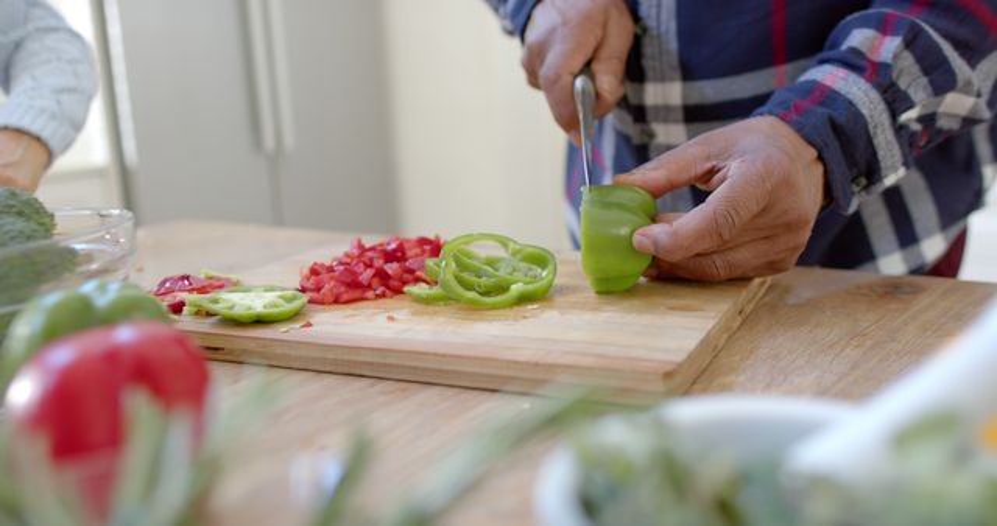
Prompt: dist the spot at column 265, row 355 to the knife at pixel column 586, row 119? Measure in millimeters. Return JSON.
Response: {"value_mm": 301}

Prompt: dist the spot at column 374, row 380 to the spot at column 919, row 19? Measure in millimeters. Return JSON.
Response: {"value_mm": 462}

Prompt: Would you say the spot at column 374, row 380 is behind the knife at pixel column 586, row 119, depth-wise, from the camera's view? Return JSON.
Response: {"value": false}

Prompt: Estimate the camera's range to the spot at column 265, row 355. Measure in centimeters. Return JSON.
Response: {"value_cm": 97}

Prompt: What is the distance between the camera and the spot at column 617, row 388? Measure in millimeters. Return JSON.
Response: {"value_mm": 884}

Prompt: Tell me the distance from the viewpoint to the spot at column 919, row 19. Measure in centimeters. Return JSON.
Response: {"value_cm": 108}

